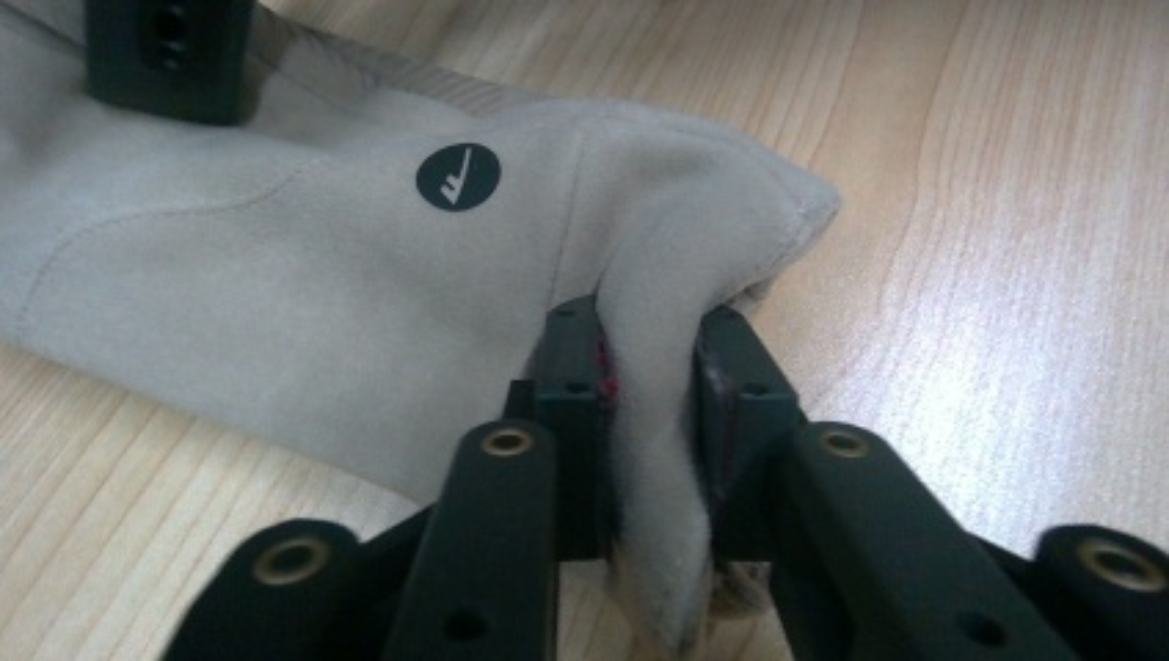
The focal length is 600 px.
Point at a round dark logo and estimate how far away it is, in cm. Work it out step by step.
Position in the image: (461, 169)
Opposite edges: (417, 177), (500, 177)
Apparent size = 500 - 417 = 83 px
True size: about 1.7 cm
Distance = focal length * true size / apparent size = 600 * 1.7 / 83 = 12.3 cm
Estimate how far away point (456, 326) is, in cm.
10.9
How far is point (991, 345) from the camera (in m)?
0.11
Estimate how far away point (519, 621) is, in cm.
4.8
